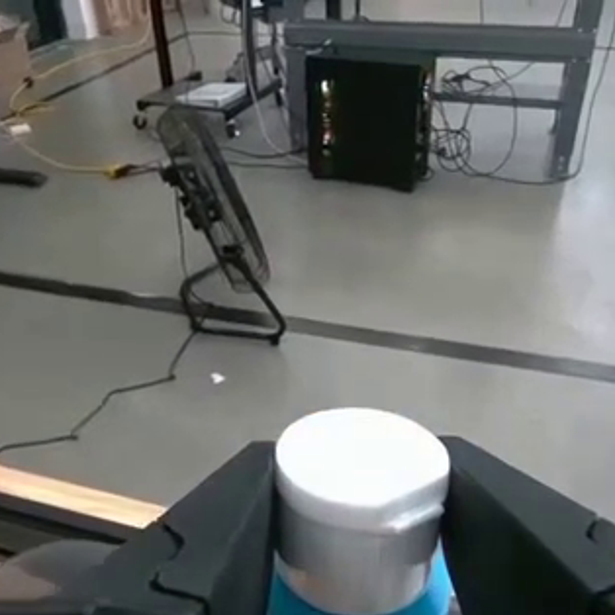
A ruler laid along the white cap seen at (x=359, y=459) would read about 33 millimeters.
